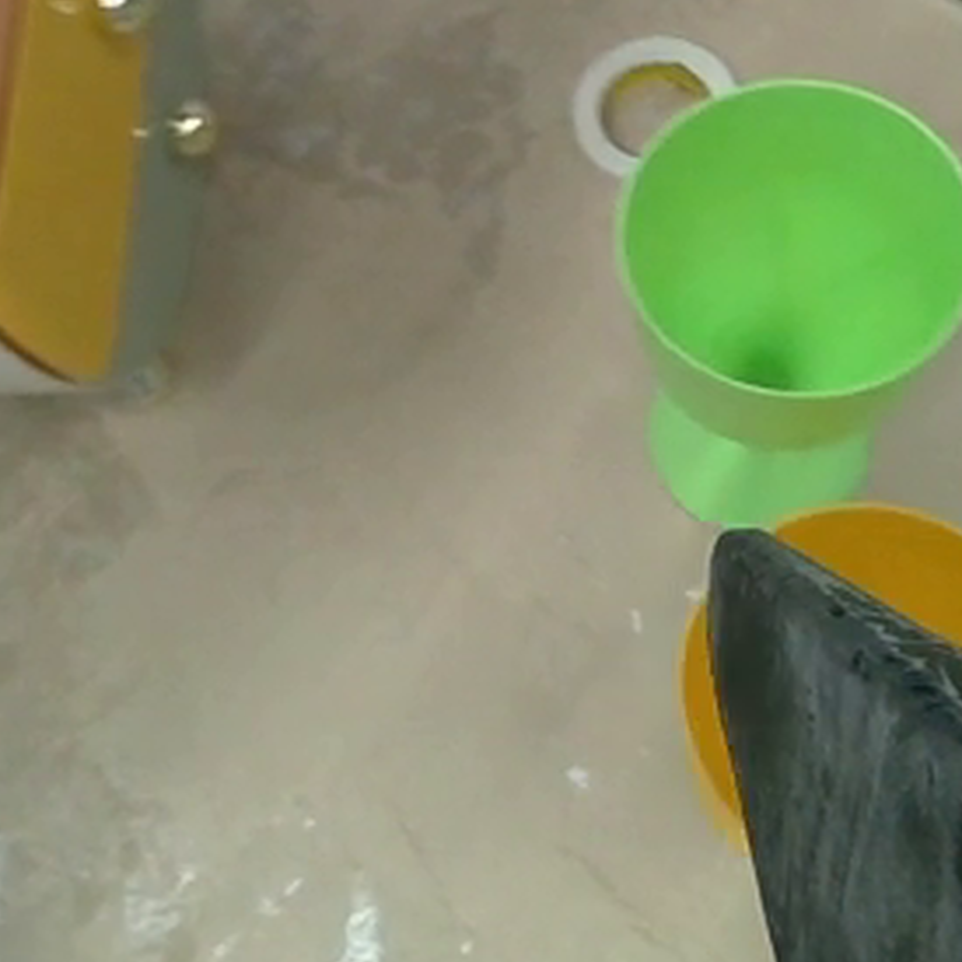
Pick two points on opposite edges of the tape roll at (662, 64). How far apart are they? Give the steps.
Actual size ≈ 5.9 cm
Edges: (579, 142), (699, 46)
Size in the image = √((699 − 579)² + (142 − 46)²) = 154 px
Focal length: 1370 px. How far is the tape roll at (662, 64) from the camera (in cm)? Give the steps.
Distance = focal length × actual size / size in the image = 1370 × 5.9 / 154 = 52.5 cm
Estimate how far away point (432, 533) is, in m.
0.48
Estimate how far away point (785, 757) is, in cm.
12.2
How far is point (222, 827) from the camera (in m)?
0.46
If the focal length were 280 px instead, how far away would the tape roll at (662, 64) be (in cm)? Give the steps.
Distance = focal length × actual size / size in the image = 280 × 5.9 / 154 = 10.7 cm
